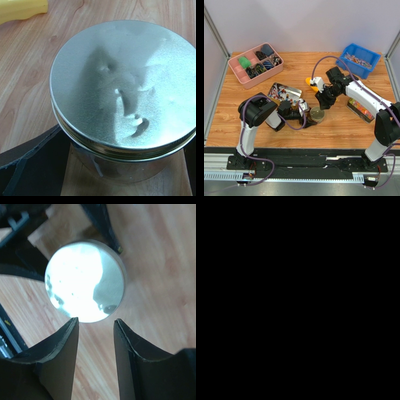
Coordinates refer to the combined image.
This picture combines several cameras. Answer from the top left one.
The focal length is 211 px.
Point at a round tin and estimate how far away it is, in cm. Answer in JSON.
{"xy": [130, 87], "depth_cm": 9.9}
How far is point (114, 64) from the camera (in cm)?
10.6
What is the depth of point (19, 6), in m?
0.198
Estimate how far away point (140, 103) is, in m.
0.095
